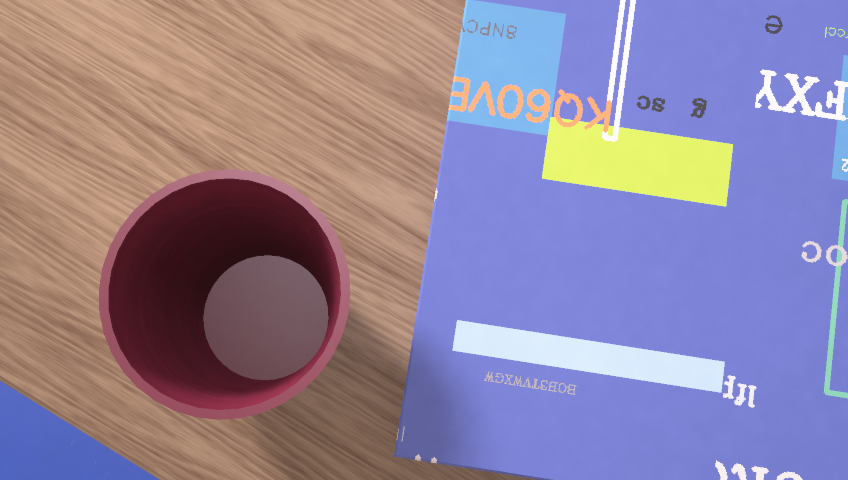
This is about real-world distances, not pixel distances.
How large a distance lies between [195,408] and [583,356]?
0.443ft

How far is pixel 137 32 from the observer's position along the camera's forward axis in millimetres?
454

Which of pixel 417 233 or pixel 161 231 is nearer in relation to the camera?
pixel 161 231

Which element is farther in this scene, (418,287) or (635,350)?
(418,287)

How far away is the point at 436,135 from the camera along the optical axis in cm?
44.7

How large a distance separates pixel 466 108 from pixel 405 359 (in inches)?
4.19

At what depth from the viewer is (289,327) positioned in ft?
1.41

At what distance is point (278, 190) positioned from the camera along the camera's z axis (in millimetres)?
347

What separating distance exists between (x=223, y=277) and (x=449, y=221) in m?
0.10

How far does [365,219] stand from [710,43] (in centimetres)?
15.1

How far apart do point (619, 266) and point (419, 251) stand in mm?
91

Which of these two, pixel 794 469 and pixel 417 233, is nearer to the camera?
pixel 794 469

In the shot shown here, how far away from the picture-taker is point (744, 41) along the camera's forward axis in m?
0.40

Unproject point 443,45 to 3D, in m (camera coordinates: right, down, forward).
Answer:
(0.008, -0.082, 0.453)

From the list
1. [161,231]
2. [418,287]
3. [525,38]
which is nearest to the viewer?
[161,231]

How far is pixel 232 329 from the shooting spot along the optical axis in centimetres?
43.0

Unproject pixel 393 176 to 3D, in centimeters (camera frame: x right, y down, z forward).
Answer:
(-1.3, -2.6, 44.4)

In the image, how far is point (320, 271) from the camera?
1.336 feet

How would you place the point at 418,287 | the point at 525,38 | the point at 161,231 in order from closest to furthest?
the point at 161,231
the point at 525,38
the point at 418,287

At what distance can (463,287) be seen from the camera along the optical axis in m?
0.38

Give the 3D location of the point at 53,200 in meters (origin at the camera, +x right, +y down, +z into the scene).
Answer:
(-0.153, -0.016, 0.443)

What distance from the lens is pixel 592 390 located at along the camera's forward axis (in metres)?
0.38

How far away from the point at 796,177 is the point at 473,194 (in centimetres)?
11.7
